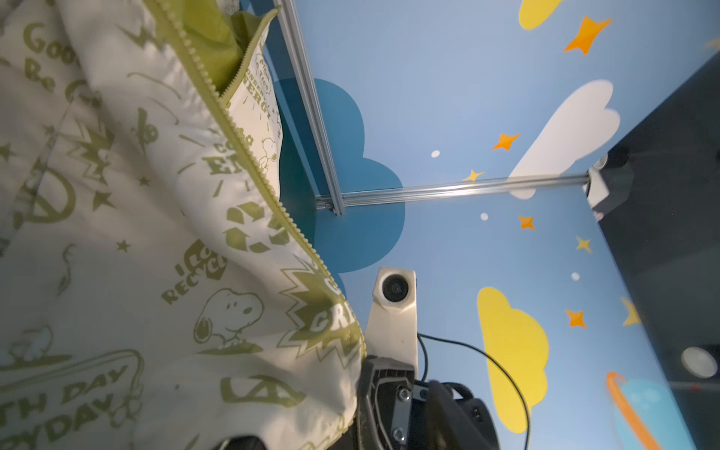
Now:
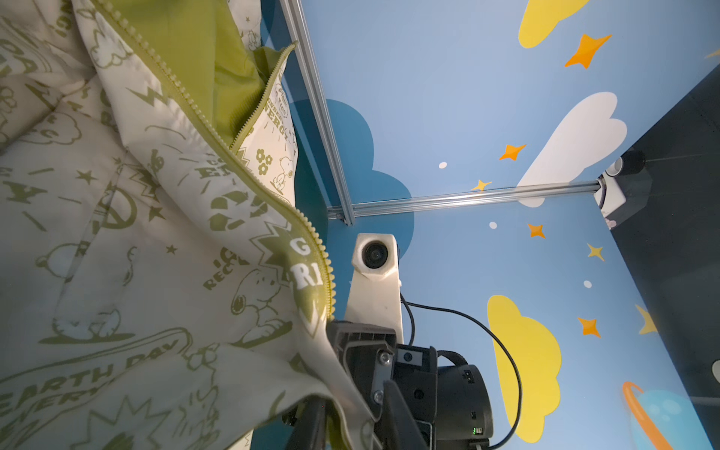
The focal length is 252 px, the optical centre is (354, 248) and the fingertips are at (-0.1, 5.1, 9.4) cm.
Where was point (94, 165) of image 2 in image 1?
[14, 135]
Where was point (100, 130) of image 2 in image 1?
[23, 86]
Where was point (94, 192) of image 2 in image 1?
[14, 173]
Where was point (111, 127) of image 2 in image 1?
[41, 82]
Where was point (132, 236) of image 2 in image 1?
[69, 230]
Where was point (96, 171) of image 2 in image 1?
[17, 144]
